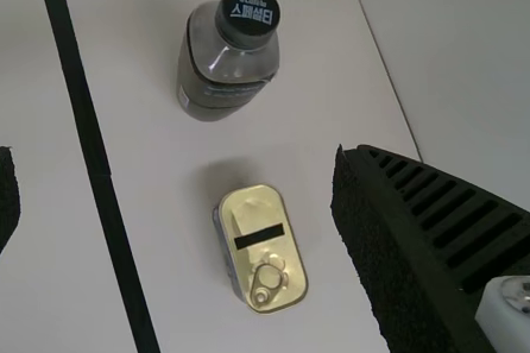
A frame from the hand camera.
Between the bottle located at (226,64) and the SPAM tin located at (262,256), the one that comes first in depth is the bottle.
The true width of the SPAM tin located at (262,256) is 6 cm.
